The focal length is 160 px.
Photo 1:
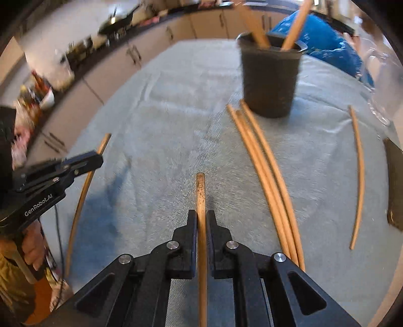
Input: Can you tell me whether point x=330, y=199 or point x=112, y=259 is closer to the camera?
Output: Point x=330, y=199.
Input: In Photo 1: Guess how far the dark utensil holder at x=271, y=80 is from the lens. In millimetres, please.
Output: 139 millimetres.
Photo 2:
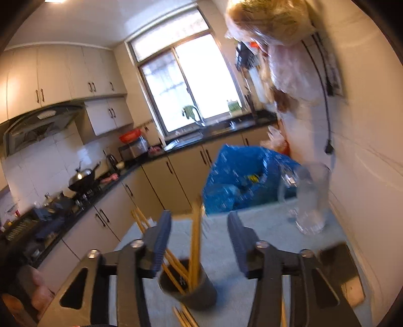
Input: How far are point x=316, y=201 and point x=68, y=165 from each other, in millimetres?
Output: 1882 millimetres.
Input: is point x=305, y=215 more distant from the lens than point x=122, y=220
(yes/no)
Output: No.
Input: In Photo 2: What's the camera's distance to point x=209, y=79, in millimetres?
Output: 1638 millimetres.
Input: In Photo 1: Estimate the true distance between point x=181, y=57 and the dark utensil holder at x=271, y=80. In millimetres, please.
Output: 306 millimetres.
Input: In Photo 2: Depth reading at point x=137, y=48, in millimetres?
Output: 1570 millimetres.
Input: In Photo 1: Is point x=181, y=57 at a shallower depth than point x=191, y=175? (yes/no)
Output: No.
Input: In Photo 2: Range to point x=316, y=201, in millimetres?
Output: 245 millimetres.
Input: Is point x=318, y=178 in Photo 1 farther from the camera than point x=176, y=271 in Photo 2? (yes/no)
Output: No.
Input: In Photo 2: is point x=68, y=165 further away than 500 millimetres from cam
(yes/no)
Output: Yes.
